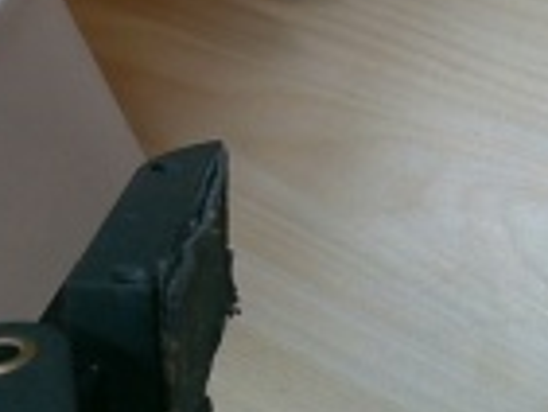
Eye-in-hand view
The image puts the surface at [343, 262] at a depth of 26 cm.
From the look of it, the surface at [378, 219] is 26 cm from the camera.
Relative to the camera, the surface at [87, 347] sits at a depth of 8 cm.
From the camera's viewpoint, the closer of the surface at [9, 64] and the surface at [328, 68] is the surface at [9, 64].
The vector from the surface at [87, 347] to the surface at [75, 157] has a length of 13 cm.
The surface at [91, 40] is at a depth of 31 cm.
